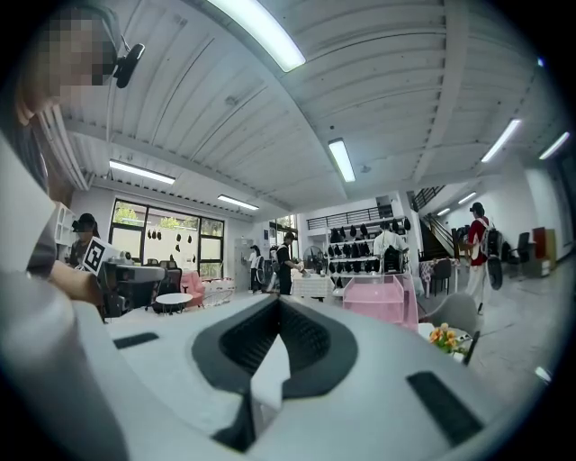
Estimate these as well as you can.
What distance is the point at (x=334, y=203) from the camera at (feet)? 12.9
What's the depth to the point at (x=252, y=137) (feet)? 5.7
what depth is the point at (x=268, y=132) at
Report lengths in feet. 5.5
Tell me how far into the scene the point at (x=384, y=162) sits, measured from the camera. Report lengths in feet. 7.3
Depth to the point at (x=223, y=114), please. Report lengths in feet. 4.3
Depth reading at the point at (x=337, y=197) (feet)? 12.7
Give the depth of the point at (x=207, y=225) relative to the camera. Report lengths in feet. 14.3
